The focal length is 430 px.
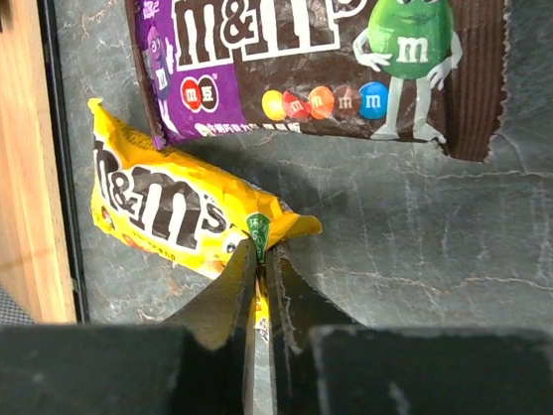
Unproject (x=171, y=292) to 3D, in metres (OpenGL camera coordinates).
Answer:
(-0.055, -0.044, -0.225)

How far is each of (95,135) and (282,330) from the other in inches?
5.52

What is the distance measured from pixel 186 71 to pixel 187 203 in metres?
0.05

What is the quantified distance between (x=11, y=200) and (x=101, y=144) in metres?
0.17

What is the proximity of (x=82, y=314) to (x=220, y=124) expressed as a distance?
0.723ft

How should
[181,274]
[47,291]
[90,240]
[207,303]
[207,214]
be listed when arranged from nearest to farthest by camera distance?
[207,303] < [207,214] < [181,274] < [90,240] < [47,291]

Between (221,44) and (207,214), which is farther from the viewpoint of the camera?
(207,214)

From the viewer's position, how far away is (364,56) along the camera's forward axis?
10.5 cm

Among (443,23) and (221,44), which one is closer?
(443,23)

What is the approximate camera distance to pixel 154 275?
9.12 inches

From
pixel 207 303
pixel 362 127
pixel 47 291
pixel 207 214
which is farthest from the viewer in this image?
pixel 47 291

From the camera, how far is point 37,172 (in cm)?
25.3

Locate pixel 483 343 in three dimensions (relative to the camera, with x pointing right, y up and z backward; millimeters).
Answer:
(16, -10, -34)

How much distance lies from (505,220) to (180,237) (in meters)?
0.11

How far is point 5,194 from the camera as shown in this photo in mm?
300

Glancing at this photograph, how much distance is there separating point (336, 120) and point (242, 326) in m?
0.06

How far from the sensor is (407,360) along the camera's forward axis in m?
0.03

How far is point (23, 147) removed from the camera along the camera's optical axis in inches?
10.11

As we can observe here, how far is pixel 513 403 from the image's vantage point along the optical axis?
0.101 ft

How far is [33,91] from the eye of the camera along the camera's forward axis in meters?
0.23

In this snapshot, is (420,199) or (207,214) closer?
(420,199)

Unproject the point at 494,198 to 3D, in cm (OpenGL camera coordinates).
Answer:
(5.7, 0.3, -11.3)

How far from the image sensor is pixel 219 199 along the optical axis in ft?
0.49
